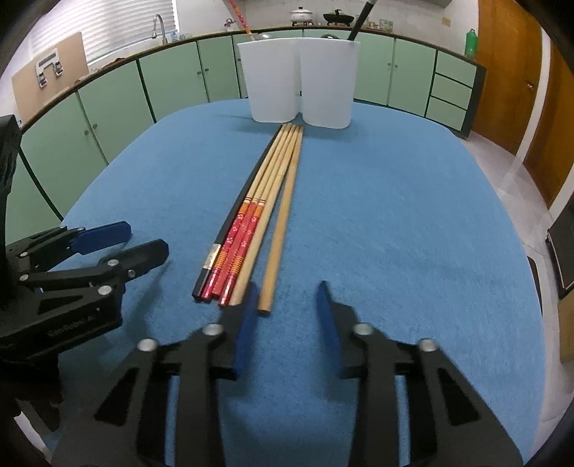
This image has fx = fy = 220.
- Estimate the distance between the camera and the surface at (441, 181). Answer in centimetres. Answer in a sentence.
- In this image, the depth of the surface at (441, 181) is roughly 18.5 cm.
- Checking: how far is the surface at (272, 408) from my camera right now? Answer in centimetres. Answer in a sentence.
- The camera is separated from the surface at (272, 408) by 8.4 cm.
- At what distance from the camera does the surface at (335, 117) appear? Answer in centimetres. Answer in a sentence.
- The camera sees the surface at (335, 117) at a depth of 24.3 cm.
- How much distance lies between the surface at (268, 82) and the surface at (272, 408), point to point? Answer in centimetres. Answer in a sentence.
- The Euclidean distance from the surface at (268, 82) to the surface at (272, 408) measures 30.8 cm.
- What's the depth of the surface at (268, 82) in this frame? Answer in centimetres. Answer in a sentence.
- The scene depth at the surface at (268, 82) is 22.5 cm.
